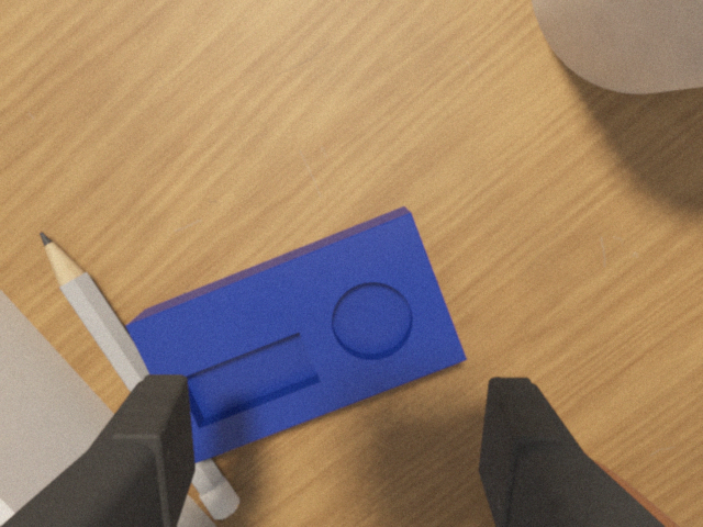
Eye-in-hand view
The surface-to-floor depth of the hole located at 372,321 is 0.006 m.
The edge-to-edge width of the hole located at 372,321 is 0.024 m.
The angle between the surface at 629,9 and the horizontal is 89 degrees.
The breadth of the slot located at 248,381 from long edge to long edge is 0.017 m.
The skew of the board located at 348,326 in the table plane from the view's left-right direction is 22 degrees.
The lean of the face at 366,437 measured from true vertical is 90 degrees.
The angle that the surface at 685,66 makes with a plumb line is 1 degree.
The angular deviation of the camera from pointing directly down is 11 degrees.
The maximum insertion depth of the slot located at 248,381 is 0.007 m.
